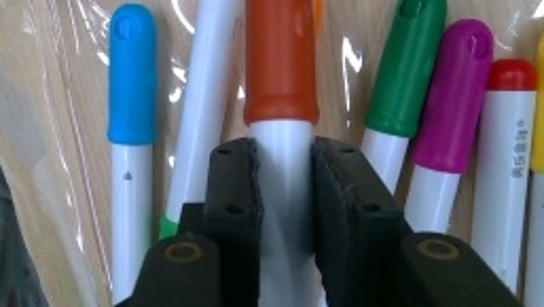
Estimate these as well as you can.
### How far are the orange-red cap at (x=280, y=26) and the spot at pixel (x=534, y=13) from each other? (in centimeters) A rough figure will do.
9

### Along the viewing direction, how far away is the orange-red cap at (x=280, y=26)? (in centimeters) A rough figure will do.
12

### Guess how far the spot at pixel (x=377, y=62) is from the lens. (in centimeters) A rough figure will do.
16

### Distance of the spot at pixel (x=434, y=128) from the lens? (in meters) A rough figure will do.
0.15

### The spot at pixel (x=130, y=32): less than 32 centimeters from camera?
Yes

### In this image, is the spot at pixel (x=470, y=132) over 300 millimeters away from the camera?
No

